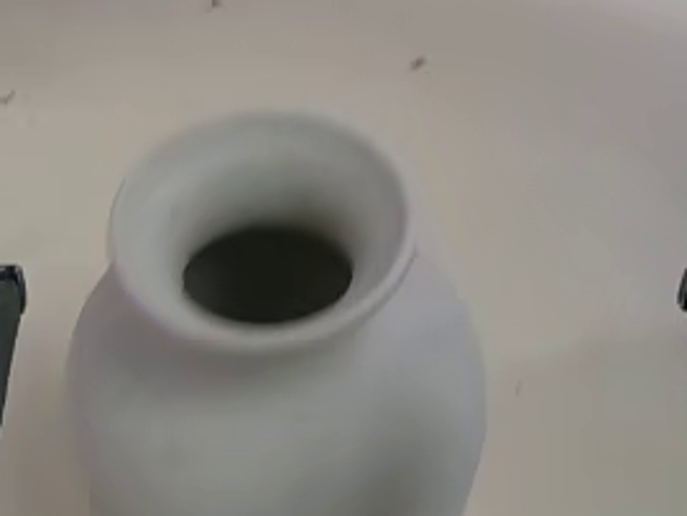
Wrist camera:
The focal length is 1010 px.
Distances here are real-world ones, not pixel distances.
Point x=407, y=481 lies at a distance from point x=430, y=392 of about 0.6 inches.
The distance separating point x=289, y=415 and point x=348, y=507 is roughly 0.8 inches.
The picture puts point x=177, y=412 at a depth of 5.9 inches.
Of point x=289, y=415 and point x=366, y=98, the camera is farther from point x=366, y=98.
